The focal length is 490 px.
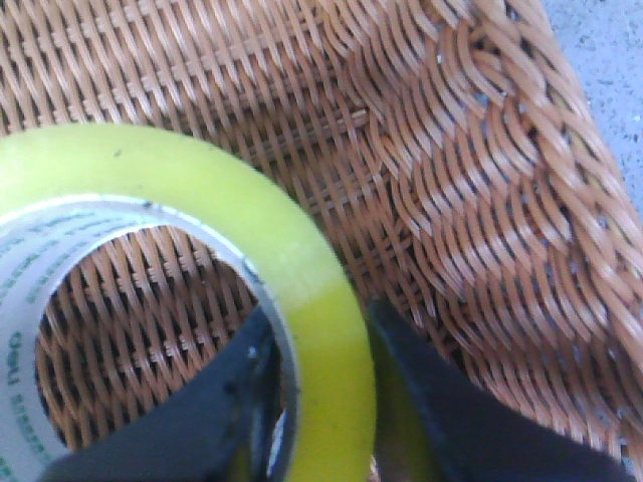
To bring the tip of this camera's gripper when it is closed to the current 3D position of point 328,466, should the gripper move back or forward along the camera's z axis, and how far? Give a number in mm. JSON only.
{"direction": "back", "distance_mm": 19}

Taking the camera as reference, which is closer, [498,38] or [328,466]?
[328,466]

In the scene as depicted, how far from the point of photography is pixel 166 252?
0.167m

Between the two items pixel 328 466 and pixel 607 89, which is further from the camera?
pixel 607 89

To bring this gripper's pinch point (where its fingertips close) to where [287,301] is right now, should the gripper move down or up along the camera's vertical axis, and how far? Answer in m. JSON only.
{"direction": "up", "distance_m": 0.017}

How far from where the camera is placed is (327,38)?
175 millimetres

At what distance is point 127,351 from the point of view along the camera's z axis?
6.42 inches

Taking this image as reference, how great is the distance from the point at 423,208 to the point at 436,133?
2.6 cm

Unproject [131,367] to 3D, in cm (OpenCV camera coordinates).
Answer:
(-6.2, 4.8, 16.2)

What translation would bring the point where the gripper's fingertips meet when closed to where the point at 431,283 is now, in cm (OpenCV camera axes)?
(3.6, -1.2, 4.7)

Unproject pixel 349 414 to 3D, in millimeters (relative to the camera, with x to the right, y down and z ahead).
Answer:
(5, 38, 98)

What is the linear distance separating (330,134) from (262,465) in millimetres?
109

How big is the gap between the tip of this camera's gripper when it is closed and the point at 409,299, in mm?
58

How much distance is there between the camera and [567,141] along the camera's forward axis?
4.52 inches

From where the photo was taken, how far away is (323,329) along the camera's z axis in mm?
98

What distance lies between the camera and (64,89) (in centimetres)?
17.3

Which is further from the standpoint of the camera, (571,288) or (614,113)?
(614,113)

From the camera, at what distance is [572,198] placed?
116 mm

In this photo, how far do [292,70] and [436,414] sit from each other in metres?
0.131

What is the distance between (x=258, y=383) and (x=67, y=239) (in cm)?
7.0

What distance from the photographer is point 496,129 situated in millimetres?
130

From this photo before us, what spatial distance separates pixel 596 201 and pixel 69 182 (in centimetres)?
11.1

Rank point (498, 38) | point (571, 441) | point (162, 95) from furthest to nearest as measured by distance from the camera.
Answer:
point (162, 95) > point (498, 38) > point (571, 441)

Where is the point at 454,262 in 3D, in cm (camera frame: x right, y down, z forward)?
(4.1, 1.3, 15.4)

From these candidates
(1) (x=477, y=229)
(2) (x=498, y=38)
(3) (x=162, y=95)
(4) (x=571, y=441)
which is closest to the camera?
(4) (x=571, y=441)

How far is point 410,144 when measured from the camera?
159 mm
